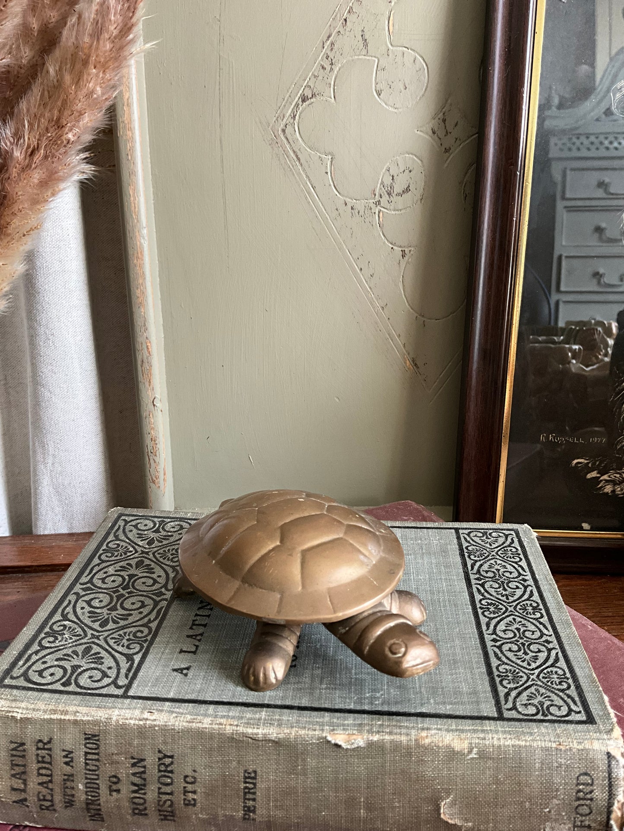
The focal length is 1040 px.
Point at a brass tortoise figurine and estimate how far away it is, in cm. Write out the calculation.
Pixel: (306, 580)
Edges: (189, 530), (436, 650)
Apparent size = sqrt((436 - 189)**2 + (650 - 530)**2) = 275 px
Real size ~ 9.9 cm
Distance = focal length * real size / apparent size = 1040 * 9.9 / 275 = 37.4 cm
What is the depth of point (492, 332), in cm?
53.3
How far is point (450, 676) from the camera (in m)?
0.381
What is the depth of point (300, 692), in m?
0.371
